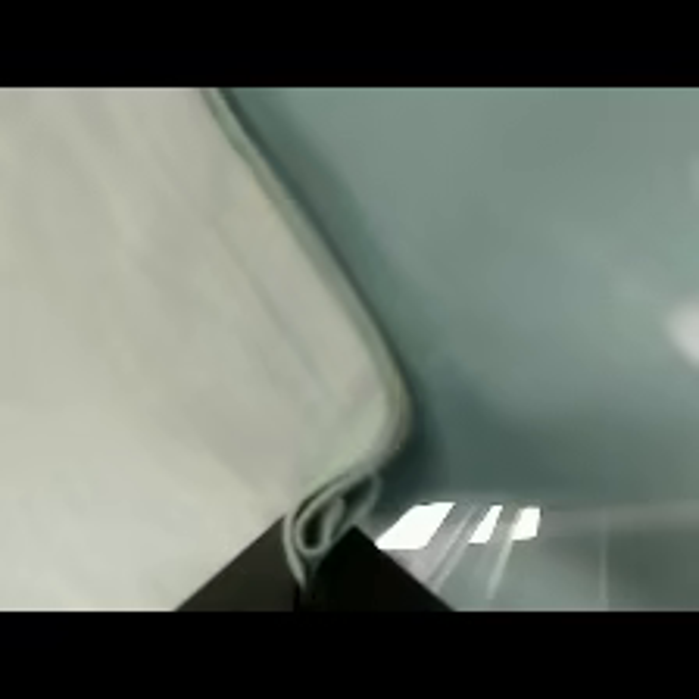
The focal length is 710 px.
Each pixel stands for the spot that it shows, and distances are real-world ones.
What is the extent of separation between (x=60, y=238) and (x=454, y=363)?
104 millimetres

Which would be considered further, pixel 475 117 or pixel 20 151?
pixel 20 151

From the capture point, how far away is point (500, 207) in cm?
11.7

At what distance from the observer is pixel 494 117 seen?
11.0 centimetres

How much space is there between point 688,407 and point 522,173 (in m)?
0.05

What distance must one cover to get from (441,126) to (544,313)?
36 mm

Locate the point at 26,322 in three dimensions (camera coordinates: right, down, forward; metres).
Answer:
(-0.079, -0.019, 0.204)

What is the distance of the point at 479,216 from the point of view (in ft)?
0.39

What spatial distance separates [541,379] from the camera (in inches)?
5.16

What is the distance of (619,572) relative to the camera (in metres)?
0.15

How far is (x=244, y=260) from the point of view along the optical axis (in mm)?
153

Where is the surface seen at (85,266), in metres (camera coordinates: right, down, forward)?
(-0.055, -0.031, 0.180)

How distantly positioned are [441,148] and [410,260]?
0.072ft

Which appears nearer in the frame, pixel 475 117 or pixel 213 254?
pixel 475 117

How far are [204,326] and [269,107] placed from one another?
0.180 feet

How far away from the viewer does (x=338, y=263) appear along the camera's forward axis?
0.464ft

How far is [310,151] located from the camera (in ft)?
0.43

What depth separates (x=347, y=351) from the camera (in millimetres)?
150

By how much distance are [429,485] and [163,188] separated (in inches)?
3.45

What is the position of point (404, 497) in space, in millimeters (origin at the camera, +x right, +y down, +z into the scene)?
(23, 25, 166)
